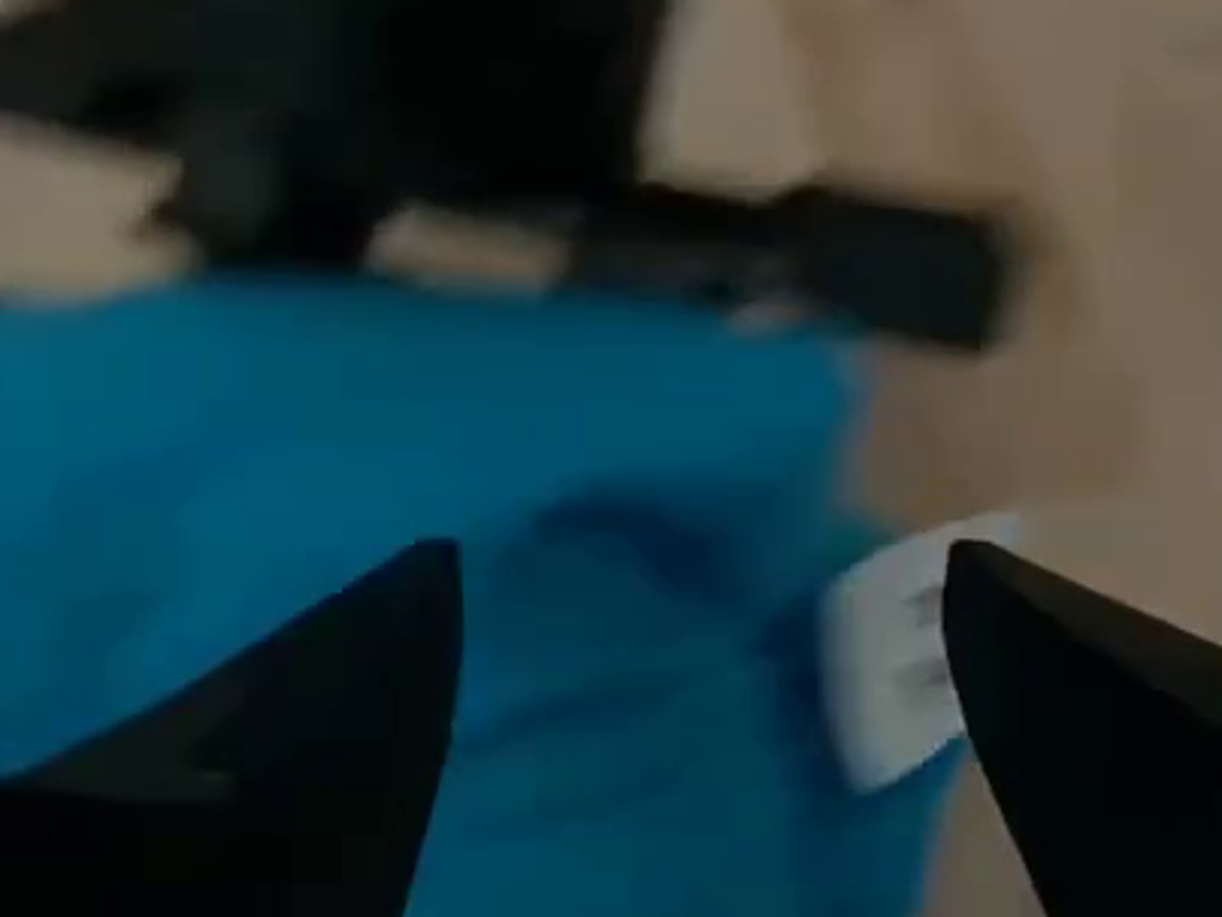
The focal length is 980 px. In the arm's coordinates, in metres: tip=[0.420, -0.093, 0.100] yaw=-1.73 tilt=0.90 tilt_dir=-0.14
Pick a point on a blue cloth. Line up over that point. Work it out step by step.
Blue cloth: at (137, 461)
Where the gripper would land: (708, 757)
Gap right in the picture ≈ -0.079 m
Gap up in the picture ≈ 0.023 m
Picture right, in the arm's axes = (cos(yaw), sin(yaw)) = (cos(-1.73), sin(-1.73)) = (-0.159, -0.987)
Picture up, in the arm's axes = (-sin(yaw), cos(yaw)) = (0.987, -0.159)
Move = gap right × picture right + gap up × picture up = -0.079 × (-0.159, -0.987) + 0.023 × (0.987, -0.159) = (0.035, 0.074) m
New position = tip + move = (0.420, -0.093) + (0.035, 0.074) = (0.455, -0.019) m
Length of the move = √(0.035² + 0.074²) = 0.082 m
Already lined up (within 0.02 m)? 0.082 ≥ 0.02, so no
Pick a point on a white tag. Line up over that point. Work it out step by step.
White tag: at (896, 709)
Where the gripper would land: (708, 757)
Gap right in the picture ≈ 0.037 m
Gap up in the picture ≈ 0.009 m
Picture right, in the arm's axes = (cos(yaw), sin(yaw)) = (cos(-1.73), sin(-1.73)) = (-0.159, -0.987)
Picture up, in the arm's axes = (-sin(yaw), cos(yaw)) = (0.987, -0.159)
Move = gap right × picture right + gap up × picture up = 0.037 × (-0.159, -0.987) + 0.009 × (0.987, -0.159) = (0.003, -0.038) m
New position = tip + move = (0.420, -0.093) + (0.003, -0.038) = (0.423, -0.131) m
Length of the move = √(0.003² + (-0.038)²) = 0.038 m
Already lined up (within 0.02 m)? 0.038 ≥ 0.02, so no
